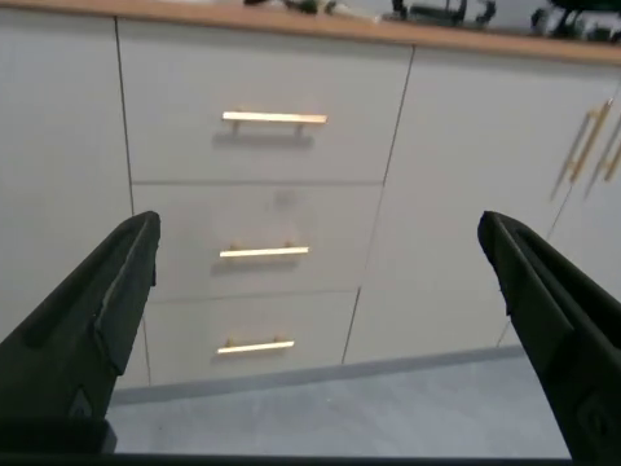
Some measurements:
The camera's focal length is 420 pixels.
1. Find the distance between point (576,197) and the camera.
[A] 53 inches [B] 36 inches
[B] 36 inches
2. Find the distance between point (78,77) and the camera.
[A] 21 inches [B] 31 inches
[A] 21 inches
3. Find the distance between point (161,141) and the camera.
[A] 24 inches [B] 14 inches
[A] 24 inches
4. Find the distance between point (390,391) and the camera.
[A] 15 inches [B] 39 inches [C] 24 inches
[B] 39 inches
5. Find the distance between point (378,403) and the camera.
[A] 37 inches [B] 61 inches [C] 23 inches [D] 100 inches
[A] 37 inches
